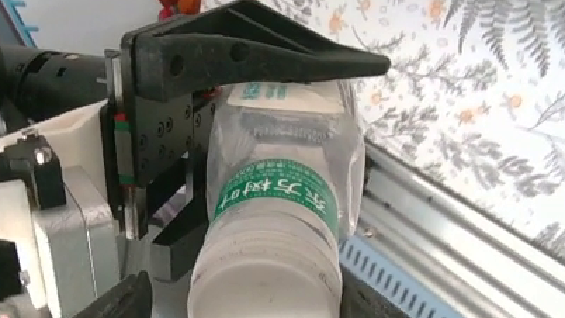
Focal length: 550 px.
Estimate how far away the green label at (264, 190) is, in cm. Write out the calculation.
True span ≈ 3.7 cm
Opposite edges: (225, 185), (335, 201)
Apparent span = sqrt((335 - 225)^2 + (201 - 185)^2) = 111 px
Depth = focal length * true span / apparent span = 550 * 3.7 / 111 = 18.3 cm
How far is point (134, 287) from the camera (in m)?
0.131
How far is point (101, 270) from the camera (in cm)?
18.3
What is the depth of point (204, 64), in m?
0.215
